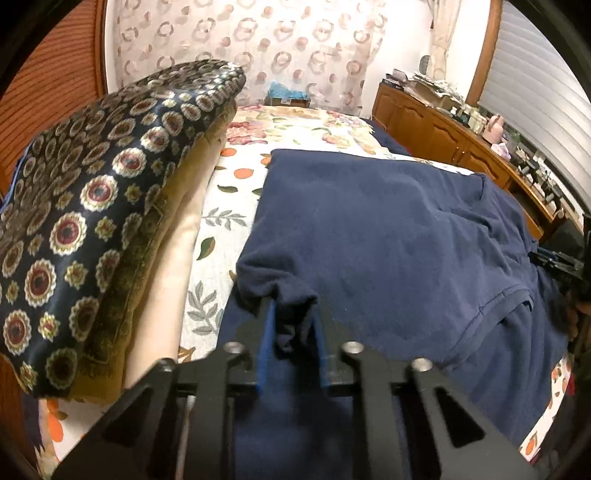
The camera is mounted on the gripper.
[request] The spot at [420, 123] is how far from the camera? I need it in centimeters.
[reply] 137.4 cm
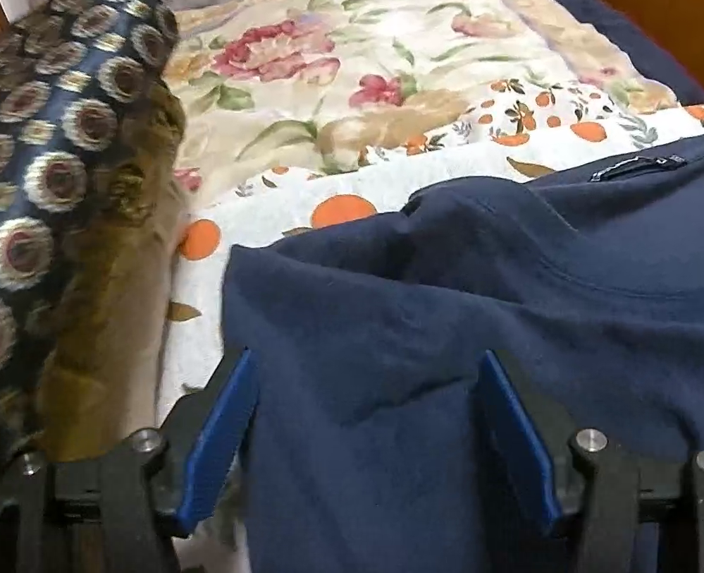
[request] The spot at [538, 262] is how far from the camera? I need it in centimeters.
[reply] 13.1 cm
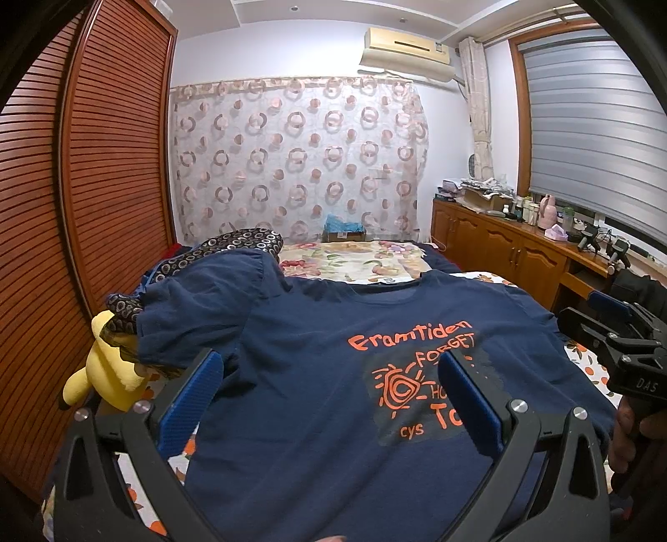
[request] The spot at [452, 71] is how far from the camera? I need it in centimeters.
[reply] 158.2 cm
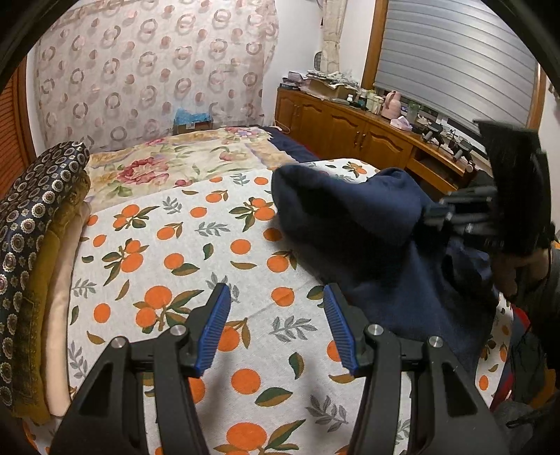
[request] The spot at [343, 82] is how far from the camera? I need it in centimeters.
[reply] 139.1 cm
